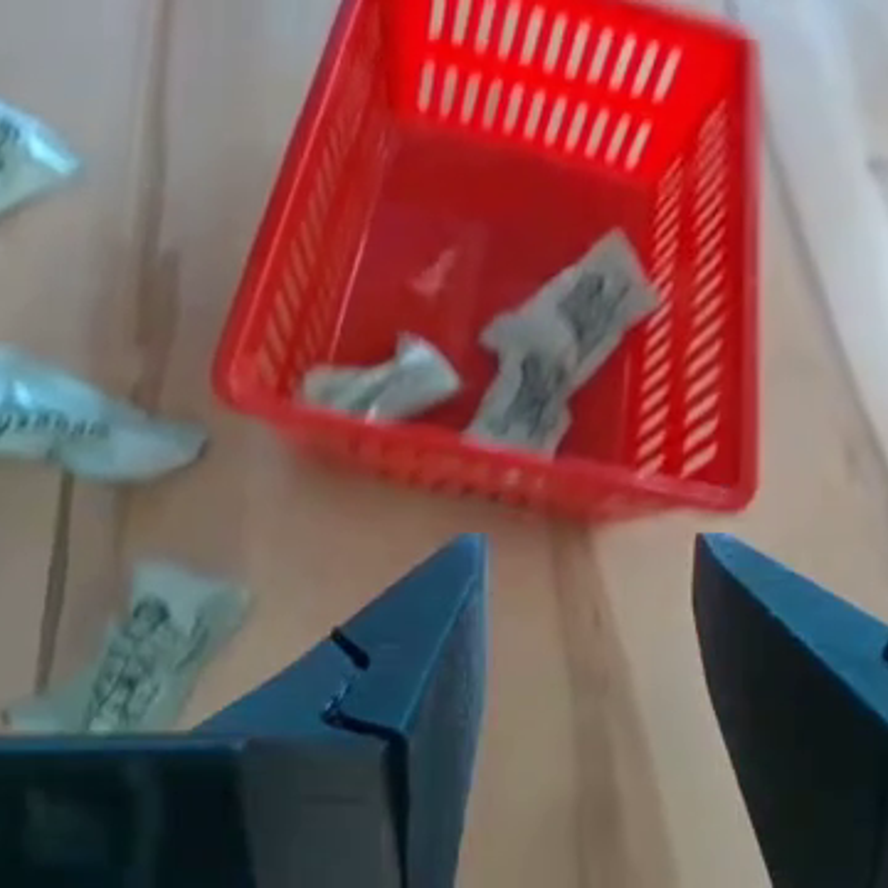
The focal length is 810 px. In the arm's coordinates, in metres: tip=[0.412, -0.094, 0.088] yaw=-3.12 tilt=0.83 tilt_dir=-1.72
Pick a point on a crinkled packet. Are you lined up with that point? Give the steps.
Crinkled packet: at (25, 410)
Where the gripper would land, going straight down: (501, 692)
Error right in the picture ≈ -0.119 m
Error up in the picture ≈ 0.060 m
Picture right, in the arm's axes = (cos(yaw), sin(yaw)) = (cos(-3.12), sin(-3.12)) = (-1.000, -0.022)
Picture up, in the arm's axes = (-sin(yaw), cos(yaw)) = (0.022, -1.000)
Move = error right × picture right + error up × picture up = -0.119 × (-1.000, -0.022) + 0.060 × (0.022, -1.000) = (0.120, -0.057) m
New position = tip + move = (0.412, -0.094) + (0.120, -0.057) = (0.532, -0.151) m
Distance to move = √(0.120² + (-0.057)²) = 0.133 m
Lined up (within 0.02 m)? 0.133 ≥ 0.02, so no
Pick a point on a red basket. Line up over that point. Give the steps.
Red basket: at (524, 124)
Where the gripper would land, going straight down: (501, 692)
Error right in the picture ≈ 0.001 m
Error up in the picture ≈ 0.175 m
Picture right, in the arm's axes = (cos(yaw), sin(yaw)) = (cos(-3.12), sin(-3.12)) = (-1.000, -0.022)
Picture up, in the arm's axes = (-sin(yaw), cos(yaw)) = (0.022, -1.000)
Move = error right × picture right + error up × picture up = 0.001 × (-1.000, -0.022) + 0.175 × (0.022, -1.000) = (0.003, -0.175) m
New position = tip + move = (0.412, -0.094) + (0.003, -0.175) = (0.415, -0.269) m
Distance to move = √(0.003² + (-0.175)²) = 0.175 m
Lined up already (within 0.02 m)? 0.175 ≥ 0.02, so no
